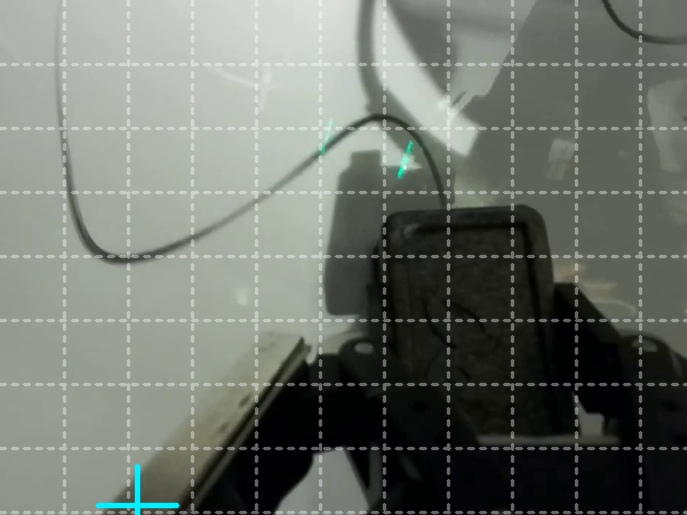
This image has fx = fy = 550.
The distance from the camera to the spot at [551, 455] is 90 millimetres.
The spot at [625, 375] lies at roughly 108 millimetres from the camera.
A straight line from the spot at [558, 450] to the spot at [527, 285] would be 70 millimetres long.
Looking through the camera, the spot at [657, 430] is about 87 millimetres away.
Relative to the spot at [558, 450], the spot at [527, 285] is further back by 63 millimetres.
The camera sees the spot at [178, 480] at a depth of 84 millimetres.
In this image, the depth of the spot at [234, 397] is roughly 104 millimetres.
